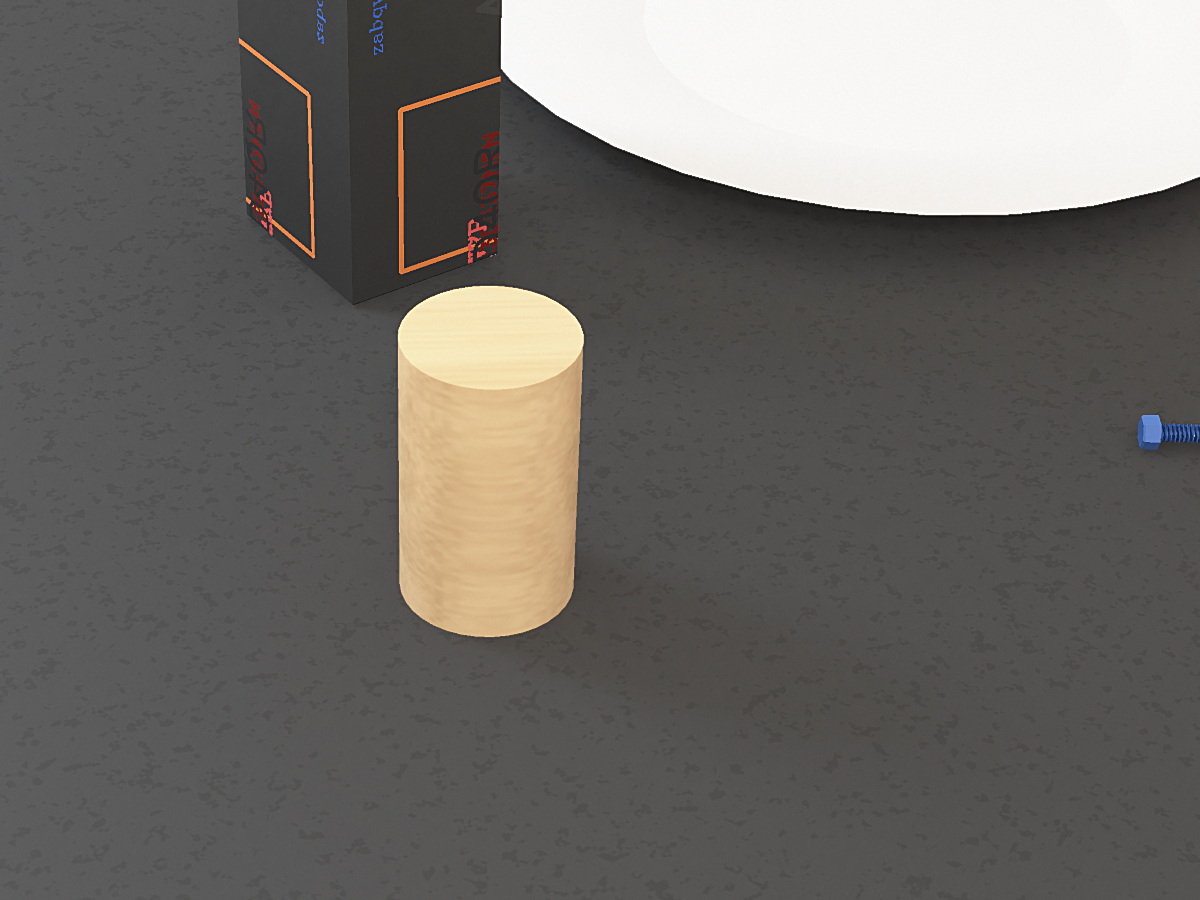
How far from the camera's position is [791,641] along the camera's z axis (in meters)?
0.525

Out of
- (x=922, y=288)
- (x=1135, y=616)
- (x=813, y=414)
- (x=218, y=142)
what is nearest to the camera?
(x=1135, y=616)

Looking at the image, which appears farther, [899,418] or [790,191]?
[790,191]

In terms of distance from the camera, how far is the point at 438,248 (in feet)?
2.029

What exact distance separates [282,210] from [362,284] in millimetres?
30

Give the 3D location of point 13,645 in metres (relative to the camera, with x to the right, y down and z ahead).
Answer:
(-0.109, 0.036, 0.516)

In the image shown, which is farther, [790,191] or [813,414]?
[790,191]

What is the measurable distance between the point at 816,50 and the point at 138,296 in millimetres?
196

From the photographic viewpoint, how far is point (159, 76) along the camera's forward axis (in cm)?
69.3

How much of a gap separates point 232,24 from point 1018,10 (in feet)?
0.674

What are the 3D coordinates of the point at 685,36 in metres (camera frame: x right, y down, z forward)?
(0.022, -0.106, 0.711)

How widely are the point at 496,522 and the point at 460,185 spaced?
0.128 metres

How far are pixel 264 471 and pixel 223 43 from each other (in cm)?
18.3

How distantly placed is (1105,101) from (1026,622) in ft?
0.671

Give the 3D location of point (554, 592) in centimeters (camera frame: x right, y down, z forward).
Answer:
(-0.9, 2.7, 52.5)

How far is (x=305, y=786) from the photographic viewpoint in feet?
1.602

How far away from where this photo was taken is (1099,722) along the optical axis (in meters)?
0.510

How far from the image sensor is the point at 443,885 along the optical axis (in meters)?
0.470

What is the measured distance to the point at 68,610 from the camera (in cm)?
52.5

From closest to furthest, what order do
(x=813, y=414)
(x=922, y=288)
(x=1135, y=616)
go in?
(x=1135, y=616)
(x=813, y=414)
(x=922, y=288)

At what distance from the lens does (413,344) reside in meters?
0.500

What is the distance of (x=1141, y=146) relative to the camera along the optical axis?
659 millimetres
